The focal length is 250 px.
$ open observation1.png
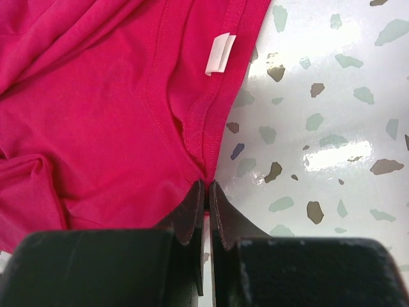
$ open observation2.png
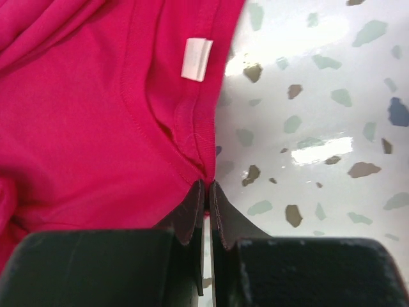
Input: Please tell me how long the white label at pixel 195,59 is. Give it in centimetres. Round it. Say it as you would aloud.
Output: three centimetres
